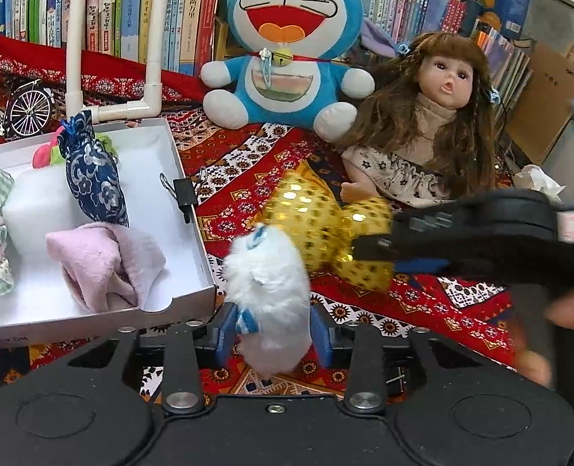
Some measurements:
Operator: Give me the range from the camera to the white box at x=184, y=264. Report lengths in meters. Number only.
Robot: 0.215
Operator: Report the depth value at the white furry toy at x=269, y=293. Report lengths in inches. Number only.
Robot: 5.8
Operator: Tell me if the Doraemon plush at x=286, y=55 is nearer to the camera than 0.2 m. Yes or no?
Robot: No
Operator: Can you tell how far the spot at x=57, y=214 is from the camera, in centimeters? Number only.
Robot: 17.1
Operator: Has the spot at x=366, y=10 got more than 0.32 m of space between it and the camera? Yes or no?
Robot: Yes
